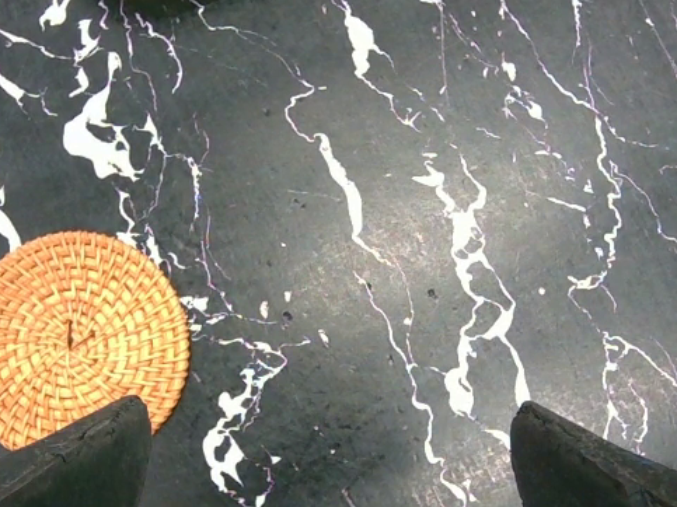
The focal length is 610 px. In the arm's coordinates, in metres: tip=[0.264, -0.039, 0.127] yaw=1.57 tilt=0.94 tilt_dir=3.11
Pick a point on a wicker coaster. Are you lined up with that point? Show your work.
Wicker coaster: pixel (74, 322)
Spot straight below the gripper: (321, 396)
Gap right in the picture ~ -0.104 m
Gap up in the picture ~ 0.032 m
Picture right, in the arm's axes = (cos(yaw), sin(yaw)) = (cos(1.57), sin(1.57)) = (0.001, 1.000)
Picture up, in the arm's axes = (-sin(yaw), cos(yaw)) = (-1.000, 0.001)
Move = gap right * picture right + gap up * picture up = -0.104 * (0.001, 1.000) + 0.032 * (-1.000, 0.001) = (-0.032, -0.104) m
Goal = tip + move = (0.264, -0.039) + (-0.032, -0.104) = (0.232, -0.143) m
Length of the move = sqrt((-0.032)**2 + (-0.104)**2) = 0.109 m
Lined up (within 0.02 m)? 0.109 >= 0.02, so no
